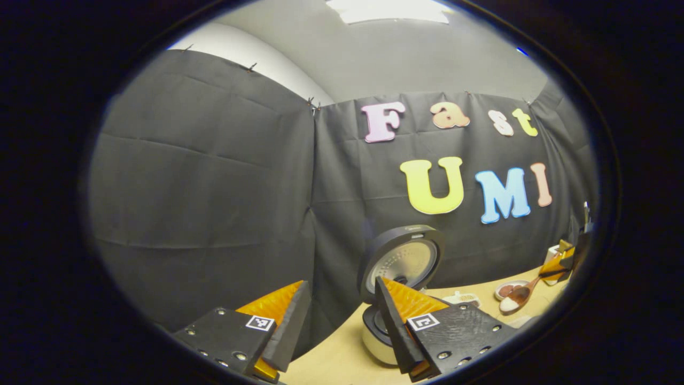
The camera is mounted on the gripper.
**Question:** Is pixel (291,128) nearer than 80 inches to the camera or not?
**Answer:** yes

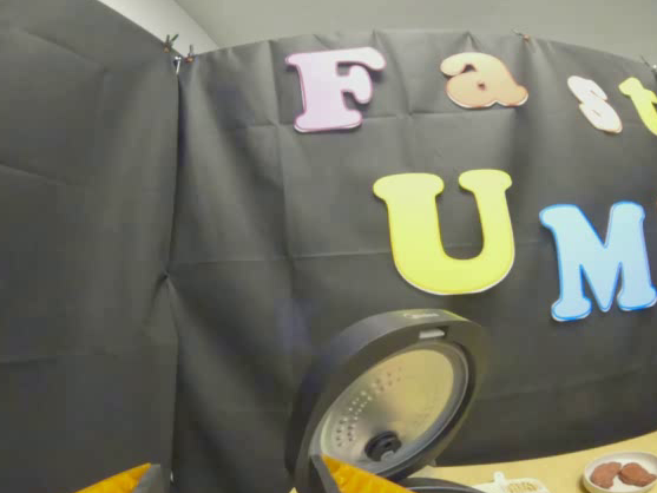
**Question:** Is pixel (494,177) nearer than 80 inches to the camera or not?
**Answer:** yes

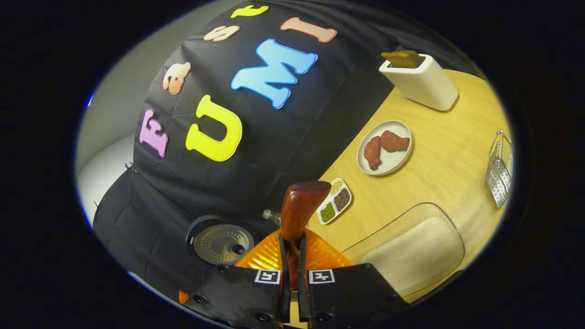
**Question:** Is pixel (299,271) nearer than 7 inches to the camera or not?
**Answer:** yes

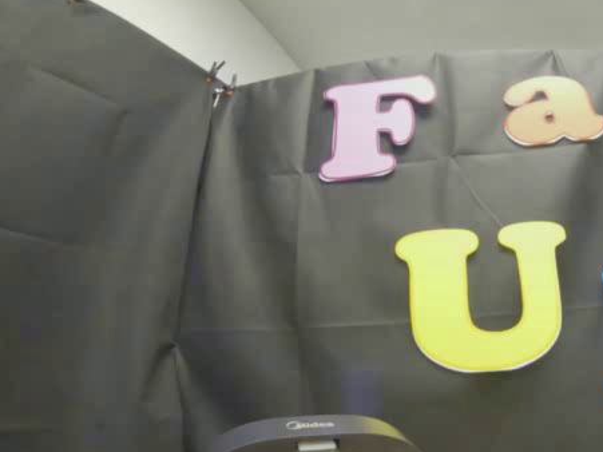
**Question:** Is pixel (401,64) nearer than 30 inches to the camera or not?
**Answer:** no

